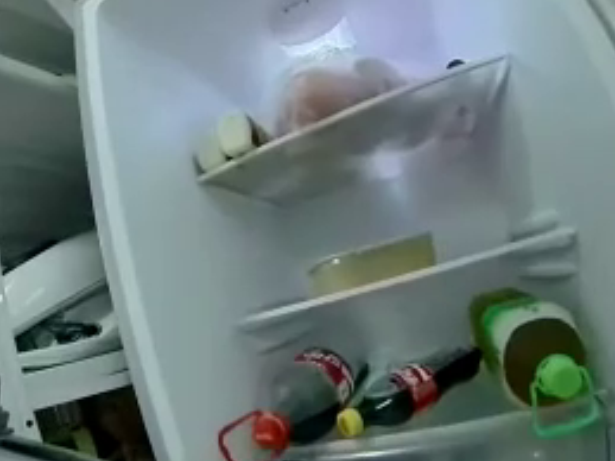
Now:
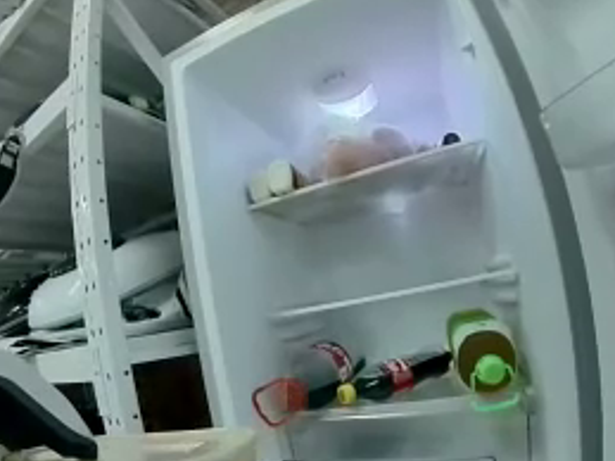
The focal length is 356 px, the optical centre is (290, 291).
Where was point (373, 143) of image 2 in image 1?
[356, 75]
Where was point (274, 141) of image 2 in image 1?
[226, 99]
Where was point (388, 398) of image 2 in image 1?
[406, 422]
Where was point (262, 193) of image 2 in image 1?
[213, 158]
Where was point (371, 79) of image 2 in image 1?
[344, 9]
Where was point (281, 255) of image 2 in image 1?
[248, 241]
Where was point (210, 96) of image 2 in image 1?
[134, 42]
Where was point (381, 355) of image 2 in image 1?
[390, 362]
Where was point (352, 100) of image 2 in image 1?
[322, 38]
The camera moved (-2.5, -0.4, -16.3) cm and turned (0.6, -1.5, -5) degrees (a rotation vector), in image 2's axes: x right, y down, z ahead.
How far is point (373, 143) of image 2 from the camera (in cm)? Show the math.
Match in image 1: (356, 75)
Lens distortion: too large to triangulate
Depth ≈ 53.9 cm
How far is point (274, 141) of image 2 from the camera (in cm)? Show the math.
Match in image 1: (226, 99)
Lens distortion: too large to triangulate
Depth ≈ 75.9 cm
